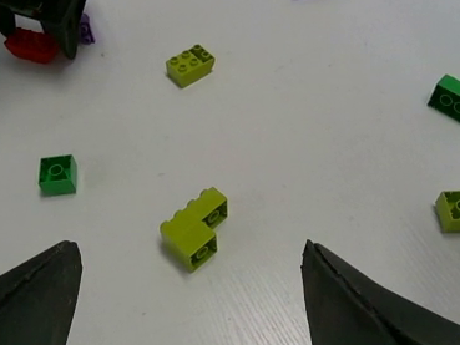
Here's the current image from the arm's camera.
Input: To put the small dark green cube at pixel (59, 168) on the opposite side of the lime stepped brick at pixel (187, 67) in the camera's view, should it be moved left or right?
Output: Right.
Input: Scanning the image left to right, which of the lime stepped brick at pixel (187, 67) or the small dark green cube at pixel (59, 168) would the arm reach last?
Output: The lime stepped brick.
